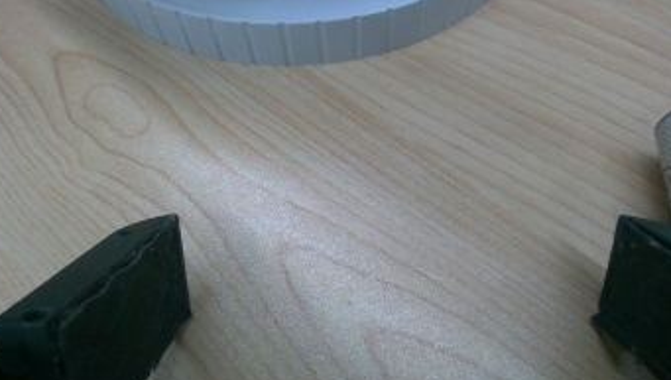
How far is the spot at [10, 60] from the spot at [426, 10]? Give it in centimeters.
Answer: 12.7
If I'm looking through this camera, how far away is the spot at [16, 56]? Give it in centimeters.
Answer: 13.7
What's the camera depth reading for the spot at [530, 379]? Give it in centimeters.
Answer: 8.6
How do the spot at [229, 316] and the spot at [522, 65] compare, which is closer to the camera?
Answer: spot at [229, 316]
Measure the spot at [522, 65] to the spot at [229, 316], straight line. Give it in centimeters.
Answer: 10.8
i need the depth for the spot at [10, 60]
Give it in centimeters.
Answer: 13.6
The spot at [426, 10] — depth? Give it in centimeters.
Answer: 12.5
